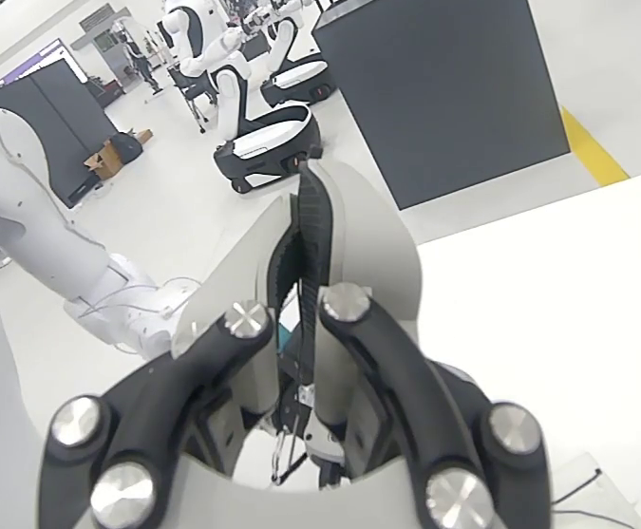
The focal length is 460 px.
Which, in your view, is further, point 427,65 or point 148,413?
point 427,65

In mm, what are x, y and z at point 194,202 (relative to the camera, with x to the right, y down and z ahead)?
(-842, -435, 3159)

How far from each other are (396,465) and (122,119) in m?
5.881

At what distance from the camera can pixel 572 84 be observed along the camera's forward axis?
7.350 ft

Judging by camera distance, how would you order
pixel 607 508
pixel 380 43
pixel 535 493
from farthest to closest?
1. pixel 380 43
2. pixel 607 508
3. pixel 535 493

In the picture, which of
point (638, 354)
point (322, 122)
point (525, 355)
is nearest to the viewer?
point (638, 354)

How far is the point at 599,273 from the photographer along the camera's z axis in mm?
609

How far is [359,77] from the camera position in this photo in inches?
69.89

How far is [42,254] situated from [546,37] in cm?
312.9

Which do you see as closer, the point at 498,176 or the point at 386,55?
the point at 386,55

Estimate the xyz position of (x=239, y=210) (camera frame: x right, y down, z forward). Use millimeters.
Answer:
(-452, -336, 2789)

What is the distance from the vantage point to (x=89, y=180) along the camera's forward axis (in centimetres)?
424.6

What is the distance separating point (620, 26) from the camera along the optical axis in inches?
94.91

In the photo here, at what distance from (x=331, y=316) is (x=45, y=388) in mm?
2552

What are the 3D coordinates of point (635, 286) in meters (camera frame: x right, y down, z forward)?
(0.382, 0.025, 0.573)

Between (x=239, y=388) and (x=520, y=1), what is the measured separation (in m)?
1.949

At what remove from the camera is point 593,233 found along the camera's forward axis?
2.148ft

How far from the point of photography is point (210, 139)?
4061 mm

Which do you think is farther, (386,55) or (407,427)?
(386,55)

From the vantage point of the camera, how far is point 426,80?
177.4cm

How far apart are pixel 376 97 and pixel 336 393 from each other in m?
1.892

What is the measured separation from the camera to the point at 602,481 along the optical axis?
0.454 m

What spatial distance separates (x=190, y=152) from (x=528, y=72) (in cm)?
309.7
